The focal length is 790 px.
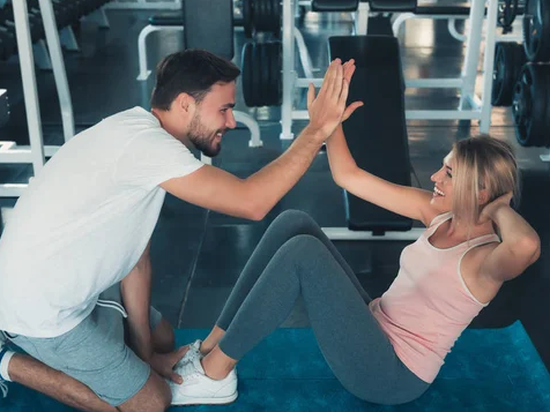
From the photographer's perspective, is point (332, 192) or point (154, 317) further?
point (332, 192)

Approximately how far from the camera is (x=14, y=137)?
4.37m

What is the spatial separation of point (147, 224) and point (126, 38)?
522 centimetres

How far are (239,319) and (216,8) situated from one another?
87.4 inches

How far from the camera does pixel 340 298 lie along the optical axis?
1.80m

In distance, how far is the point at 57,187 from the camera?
176 centimetres

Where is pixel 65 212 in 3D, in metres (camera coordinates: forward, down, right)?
(1.76, 0.02, -0.47)

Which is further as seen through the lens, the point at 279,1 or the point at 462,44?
the point at 462,44

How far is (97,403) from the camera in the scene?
1.99 m

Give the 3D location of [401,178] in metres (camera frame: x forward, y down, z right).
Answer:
(3.22, -0.11, 0.51)

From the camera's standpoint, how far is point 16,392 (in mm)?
2170

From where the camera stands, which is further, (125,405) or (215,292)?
(215,292)

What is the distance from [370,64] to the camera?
351cm

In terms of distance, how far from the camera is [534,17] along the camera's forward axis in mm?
3942

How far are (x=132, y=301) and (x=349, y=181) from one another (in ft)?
2.13

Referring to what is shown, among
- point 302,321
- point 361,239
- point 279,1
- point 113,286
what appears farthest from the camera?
point 279,1

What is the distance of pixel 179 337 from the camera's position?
245cm

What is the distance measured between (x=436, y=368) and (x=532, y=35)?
252cm

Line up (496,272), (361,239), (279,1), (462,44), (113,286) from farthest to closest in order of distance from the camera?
(462,44), (279,1), (361,239), (113,286), (496,272)

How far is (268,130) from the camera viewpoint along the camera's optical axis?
460 centimetres

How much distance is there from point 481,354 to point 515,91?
2.15 m

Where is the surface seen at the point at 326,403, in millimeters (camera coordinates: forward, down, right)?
(2120, 529, 138)

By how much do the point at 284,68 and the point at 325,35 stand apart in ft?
8.79
